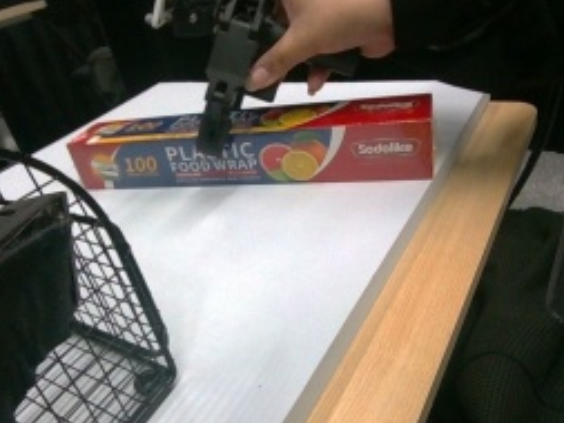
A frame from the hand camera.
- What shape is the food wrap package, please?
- It is a long, narrow rectangular box.
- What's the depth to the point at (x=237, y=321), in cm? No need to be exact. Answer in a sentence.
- Relative to the camera, the point at (x=237, y=321) sits at a depth of 29 cm.
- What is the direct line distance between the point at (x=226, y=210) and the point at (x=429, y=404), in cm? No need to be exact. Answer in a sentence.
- The straight-line distance between the point at (x=226, y=210) and the point at (x=429, y=404) is 22 cm.
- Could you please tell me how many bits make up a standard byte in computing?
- Eight bits
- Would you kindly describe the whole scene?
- A long red and blue carton of plastic food wrap lies on a white surface with a light wooden edge along the right side. A hand and a black gripper-like device reach in from above, touching or hovering over the carton. A black wire mesh basket stands at the lower left, and the surroundings are mostly dark.
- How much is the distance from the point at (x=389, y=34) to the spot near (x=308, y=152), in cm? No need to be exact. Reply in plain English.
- Straight-line distance, the point at (x=389, y=34) to the spot near (x=308, y=152): 11 cm.
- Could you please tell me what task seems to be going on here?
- Someone appears to be using a black gripper device to reach for or grasp a box of plastic food wrap.
